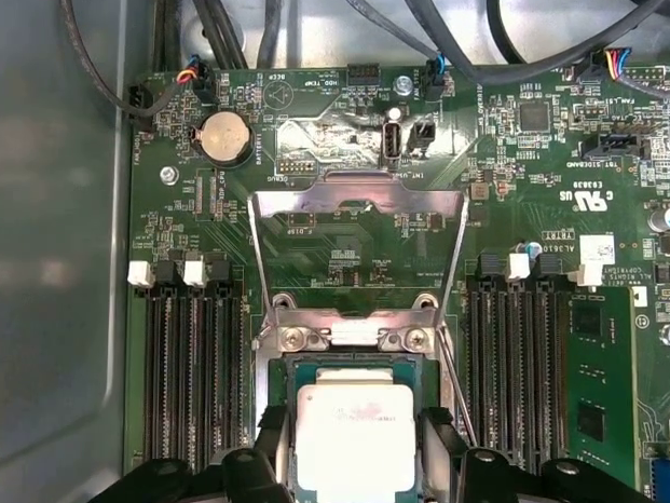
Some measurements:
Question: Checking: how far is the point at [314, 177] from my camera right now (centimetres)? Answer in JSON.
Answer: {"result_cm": 16.8}

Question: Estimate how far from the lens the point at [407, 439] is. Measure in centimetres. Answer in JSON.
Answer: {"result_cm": 15.4}

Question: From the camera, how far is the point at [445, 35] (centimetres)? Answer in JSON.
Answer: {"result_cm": 13.9}

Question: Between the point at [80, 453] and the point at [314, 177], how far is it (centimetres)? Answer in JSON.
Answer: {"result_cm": 12.8}

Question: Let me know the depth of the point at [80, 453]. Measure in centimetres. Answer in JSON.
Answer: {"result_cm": 14.2}

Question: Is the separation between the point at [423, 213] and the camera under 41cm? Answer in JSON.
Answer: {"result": true}

